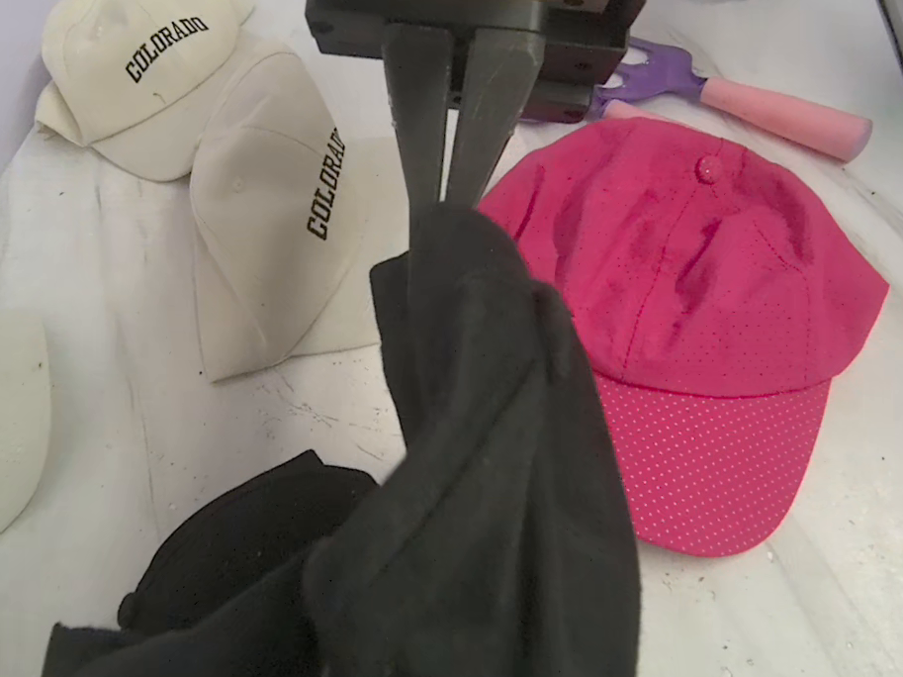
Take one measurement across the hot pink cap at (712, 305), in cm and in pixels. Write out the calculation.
Physical size ≈ 21.9 cm
Opposite edges: (618, 112), (799, 485)
Size in pixels = √((799 − 618)² + (485 − 112)²) = 415 px
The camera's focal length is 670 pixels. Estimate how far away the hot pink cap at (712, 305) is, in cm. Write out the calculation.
Distance from the camera = focal length × physical size / size in pixels = 670 × 21.9 / 415 = 35.4 cm
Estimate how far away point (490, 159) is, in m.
0.200
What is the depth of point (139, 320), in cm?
47.2
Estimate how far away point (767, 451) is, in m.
0.327
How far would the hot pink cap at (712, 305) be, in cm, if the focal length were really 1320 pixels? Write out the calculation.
Distance from the camera = focal length × physical size / size in pixels = 1320 × 21.9 / 415 = 69.7 cm
